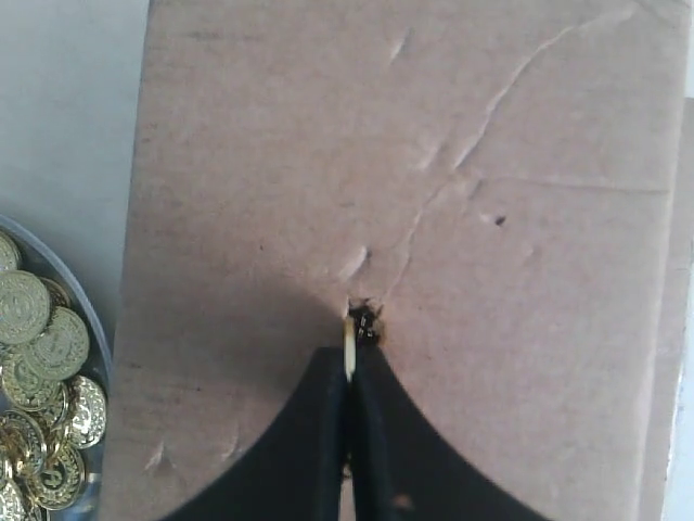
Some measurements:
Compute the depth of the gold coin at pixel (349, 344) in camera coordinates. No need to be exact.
12 cm

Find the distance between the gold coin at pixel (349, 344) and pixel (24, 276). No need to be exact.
20 cm

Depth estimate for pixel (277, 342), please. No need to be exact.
14 cm

